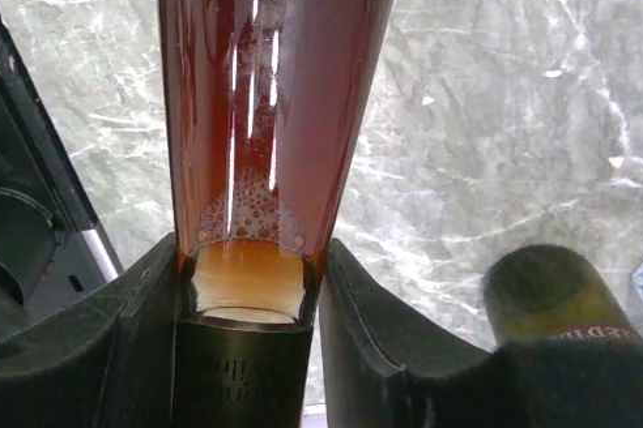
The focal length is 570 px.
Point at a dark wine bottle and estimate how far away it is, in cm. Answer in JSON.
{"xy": [546, 295], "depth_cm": 33.4}
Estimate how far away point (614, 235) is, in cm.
36.1
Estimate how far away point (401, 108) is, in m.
0.316
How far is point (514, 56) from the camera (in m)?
0.298
